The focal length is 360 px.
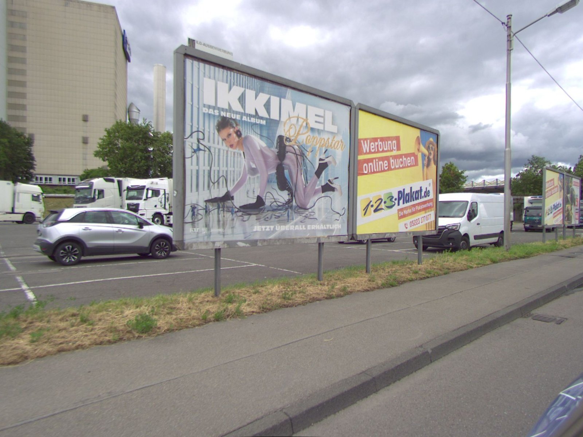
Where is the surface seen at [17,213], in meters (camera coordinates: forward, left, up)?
(34.84, 26.97, 0.44)

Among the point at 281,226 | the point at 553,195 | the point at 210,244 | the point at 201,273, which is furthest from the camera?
the point at 553,195

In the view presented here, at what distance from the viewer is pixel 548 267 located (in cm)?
1003

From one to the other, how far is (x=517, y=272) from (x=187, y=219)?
806 cm

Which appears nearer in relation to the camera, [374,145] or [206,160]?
[206,160]

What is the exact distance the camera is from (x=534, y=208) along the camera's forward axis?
39481 millimetres

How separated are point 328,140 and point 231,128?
2148 millimetres

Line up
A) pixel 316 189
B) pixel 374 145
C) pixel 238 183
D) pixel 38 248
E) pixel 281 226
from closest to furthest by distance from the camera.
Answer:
pixel 238 183 → pixel 281 226 → pixel 316 189 → pixel 374 145 → pixel 38 248

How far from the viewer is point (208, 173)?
5.30 metres

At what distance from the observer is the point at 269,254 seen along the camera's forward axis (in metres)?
13.1

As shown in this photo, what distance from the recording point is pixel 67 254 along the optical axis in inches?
382

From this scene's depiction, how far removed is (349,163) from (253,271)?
3572mm

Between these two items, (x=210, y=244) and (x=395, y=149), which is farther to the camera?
(x=395, y=149)

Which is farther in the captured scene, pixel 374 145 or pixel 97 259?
pixel 97 259

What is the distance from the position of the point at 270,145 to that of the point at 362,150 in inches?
97.5

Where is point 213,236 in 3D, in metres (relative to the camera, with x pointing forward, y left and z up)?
(5.36, 1.16, -0.26)

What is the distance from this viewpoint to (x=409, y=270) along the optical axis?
858 cm

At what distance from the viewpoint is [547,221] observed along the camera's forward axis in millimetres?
16968

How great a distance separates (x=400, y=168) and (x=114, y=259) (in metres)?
8.81

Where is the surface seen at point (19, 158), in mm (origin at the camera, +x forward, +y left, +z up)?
(58517, 45086, 9607)

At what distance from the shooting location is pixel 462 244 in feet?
47.2

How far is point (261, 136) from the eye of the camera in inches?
233

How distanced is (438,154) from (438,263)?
9.36 ft
